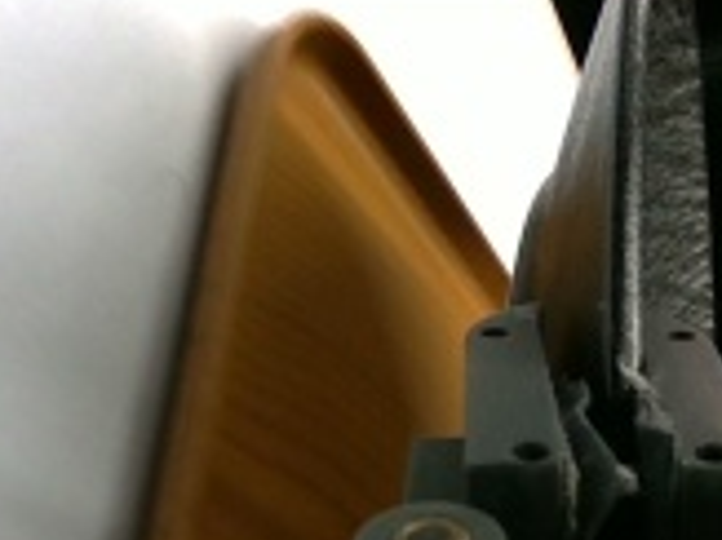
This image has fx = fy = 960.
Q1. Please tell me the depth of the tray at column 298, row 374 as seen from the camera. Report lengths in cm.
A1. Approximately 21.1 cm

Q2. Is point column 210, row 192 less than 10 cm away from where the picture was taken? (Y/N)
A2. N

